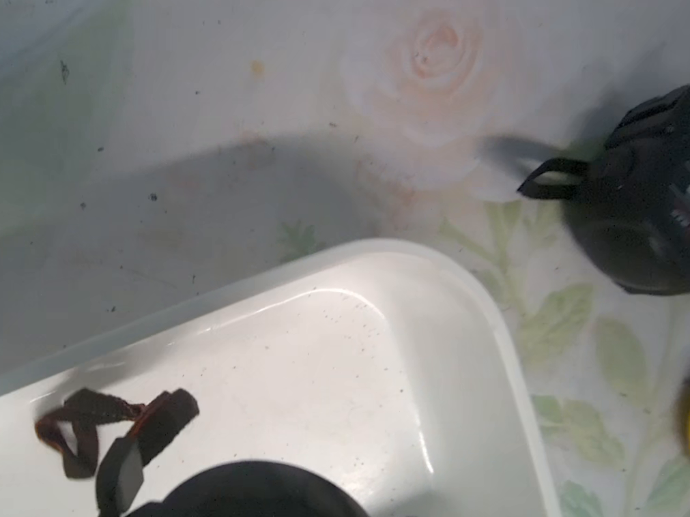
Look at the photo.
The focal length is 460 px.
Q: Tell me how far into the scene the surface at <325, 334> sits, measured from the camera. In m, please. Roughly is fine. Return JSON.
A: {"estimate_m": 0.22}
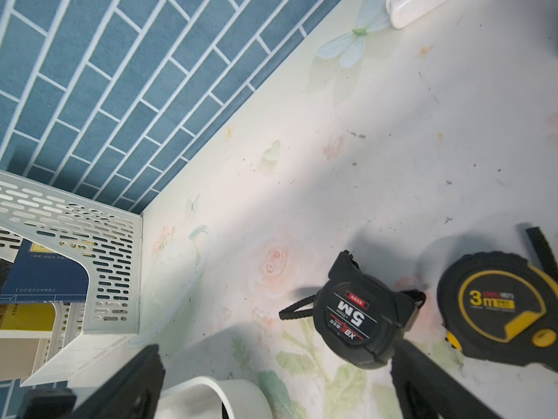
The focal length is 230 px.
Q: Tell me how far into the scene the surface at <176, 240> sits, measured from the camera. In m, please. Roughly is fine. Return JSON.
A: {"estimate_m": 0.45}
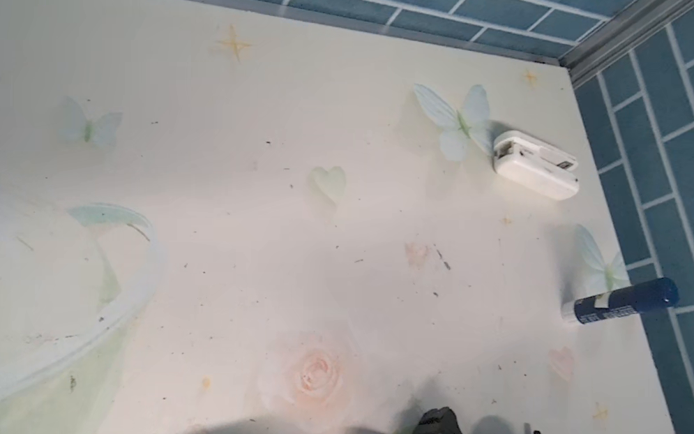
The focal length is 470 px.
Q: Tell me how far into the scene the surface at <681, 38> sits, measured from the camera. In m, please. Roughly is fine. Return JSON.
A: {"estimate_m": 0.60}
